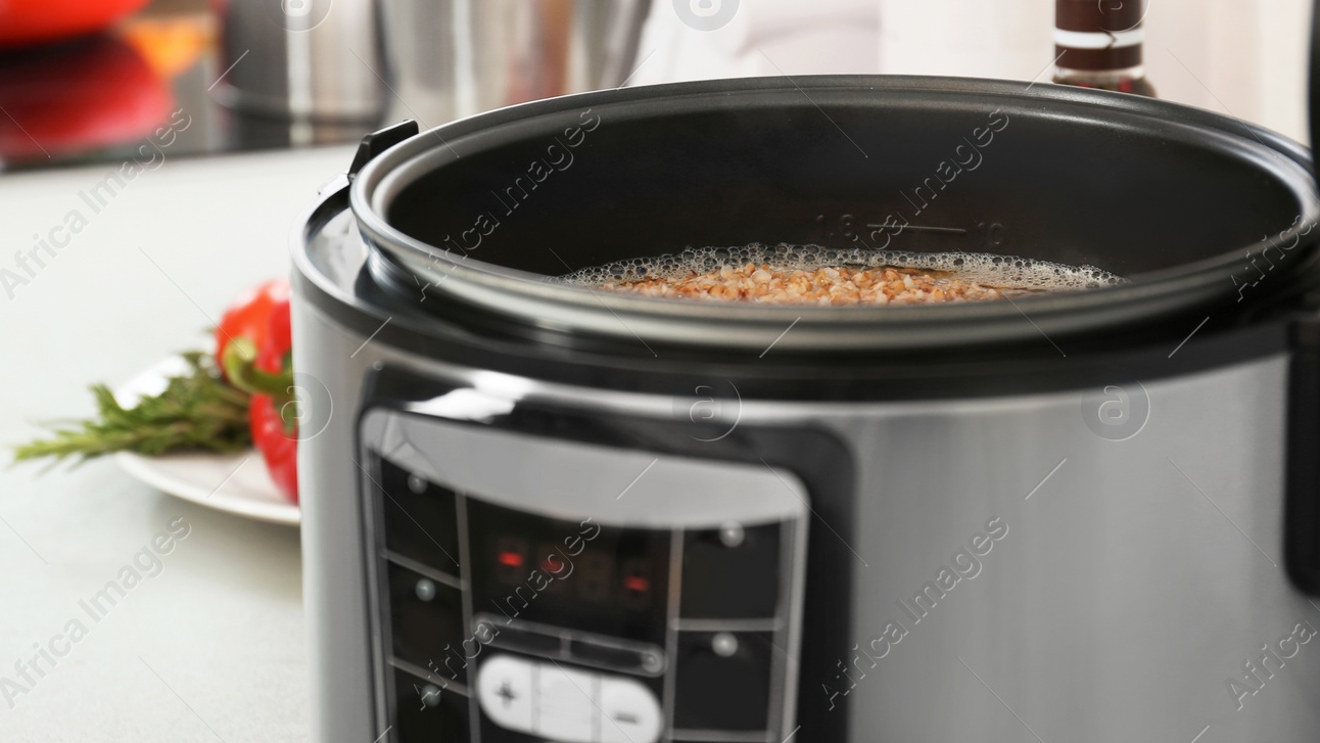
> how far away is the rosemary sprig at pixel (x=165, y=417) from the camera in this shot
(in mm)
approx. 1024 millimetres
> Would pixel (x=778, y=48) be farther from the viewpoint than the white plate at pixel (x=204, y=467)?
yes
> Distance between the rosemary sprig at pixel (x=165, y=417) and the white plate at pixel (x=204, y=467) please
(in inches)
approx. 1.1 inches
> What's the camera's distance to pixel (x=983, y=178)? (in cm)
approx. 84.7 centimetres
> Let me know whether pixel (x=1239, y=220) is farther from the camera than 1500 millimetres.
no
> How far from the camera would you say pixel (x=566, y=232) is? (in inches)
approx. 34.1 inches
